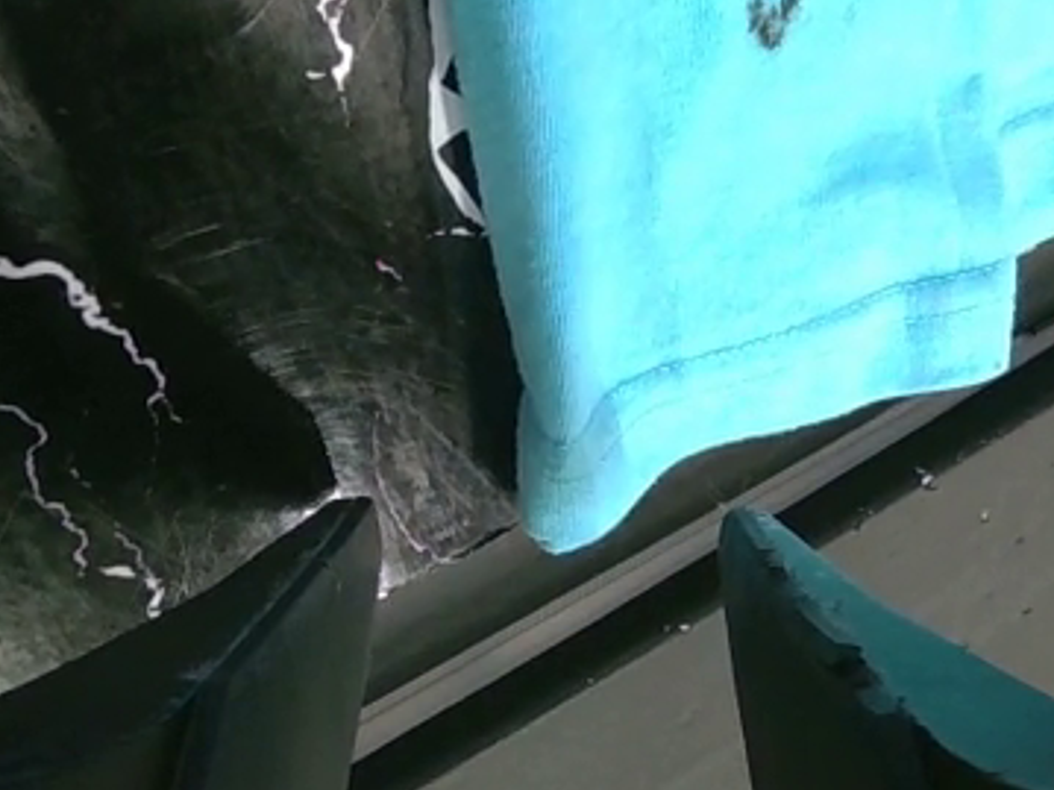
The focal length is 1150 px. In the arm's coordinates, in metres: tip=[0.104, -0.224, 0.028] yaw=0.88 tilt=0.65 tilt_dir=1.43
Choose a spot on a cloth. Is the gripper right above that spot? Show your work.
Cloth: at (782, 92)
Where the gripper would land: (471, 456)
Error right in the picture ~ 0.046 m
Error up in the picture ~ 0.048 m
Picture right, in the arm's axes = (cos(yaw), sin(yaw)) = (cos(0.88), sin(0.88)) = (0.637, 0.771)
Picture up, in the arm's axes = (-sin(yaw), cos(yaw)) = (-0.771, 0.637)
Move = error right * picture right + error up * picture up = 0.046 * (0.637, 0.771) + 0.048 * (-0.771, 0.637) = (-0.008, 0.066) m
New position = tip + move = (0.104, -0.224) + (-0.008, 0.066) = (0.096, -0.158) m
Length of the move = sqrt((-0.008)**2 + 0.066**2) = 0.066 m
Lined up (within 0.02 m)? 0.066 >= 0.02, so no
